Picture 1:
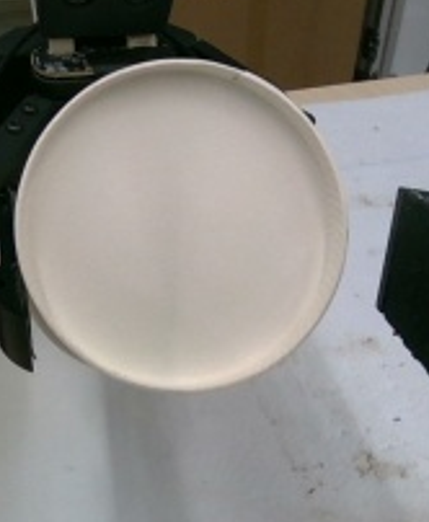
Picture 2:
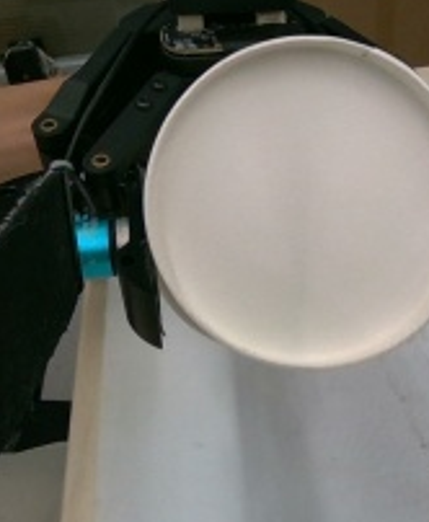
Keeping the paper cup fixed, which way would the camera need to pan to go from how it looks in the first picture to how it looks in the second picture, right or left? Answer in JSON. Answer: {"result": "left"}
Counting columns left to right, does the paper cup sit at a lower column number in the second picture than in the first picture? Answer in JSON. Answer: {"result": "no"}
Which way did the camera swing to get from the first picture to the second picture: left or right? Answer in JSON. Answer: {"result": "left"}
